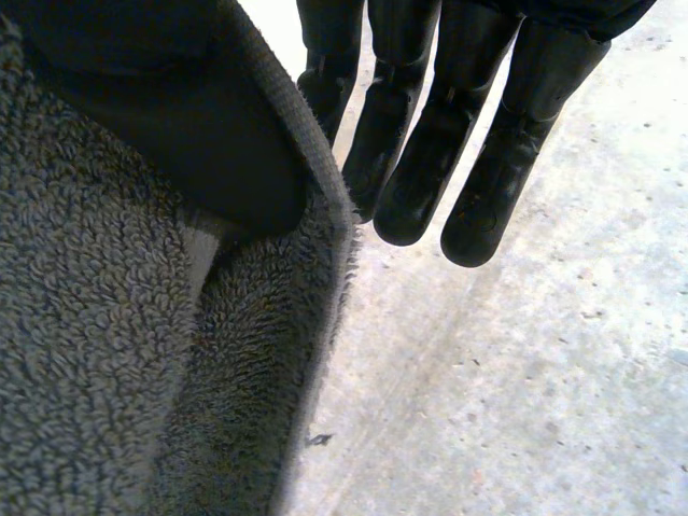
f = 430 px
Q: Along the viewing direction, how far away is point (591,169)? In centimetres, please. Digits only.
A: 67.2
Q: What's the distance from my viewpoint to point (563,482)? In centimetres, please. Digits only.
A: 55.1
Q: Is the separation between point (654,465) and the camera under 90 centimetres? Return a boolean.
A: True
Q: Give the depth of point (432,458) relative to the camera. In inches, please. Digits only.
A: 24.4
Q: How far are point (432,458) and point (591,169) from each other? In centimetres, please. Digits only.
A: 51.0
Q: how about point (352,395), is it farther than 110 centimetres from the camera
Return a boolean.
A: False
